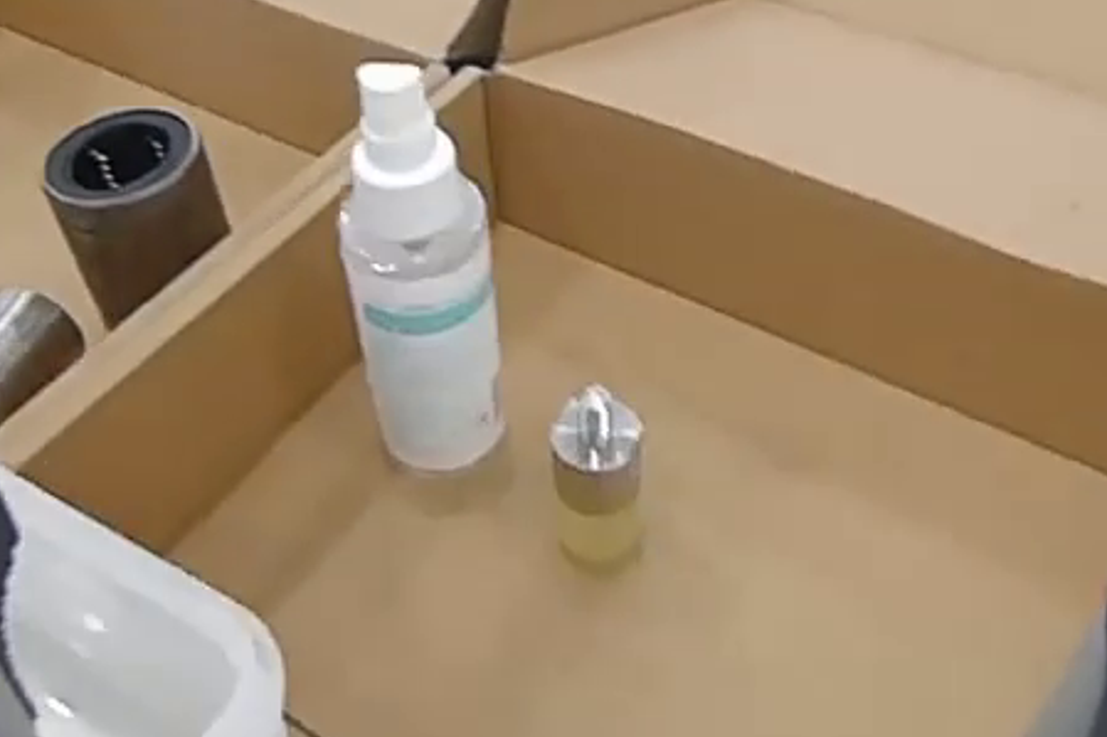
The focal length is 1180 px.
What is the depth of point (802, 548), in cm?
34.3
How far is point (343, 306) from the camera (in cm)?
38.5
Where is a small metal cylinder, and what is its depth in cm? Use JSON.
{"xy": [11, 348], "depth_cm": 35.4}
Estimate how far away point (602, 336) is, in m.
0.41
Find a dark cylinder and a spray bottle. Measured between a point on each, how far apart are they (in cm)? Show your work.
Dark cylinder: pixel (136, 213), depth ≈ 36.6 cm
Spray bottle: pixel (417, 309), depth ≈ 31.3 cm
Offset across the image ≈ 10.0 cm
Depth offset = 36.6 − 31.3 = 5.3 cm
Distance = √(offset across the image² + depth offset²) = √(10.0² + 5.3²) = 11.3 cm
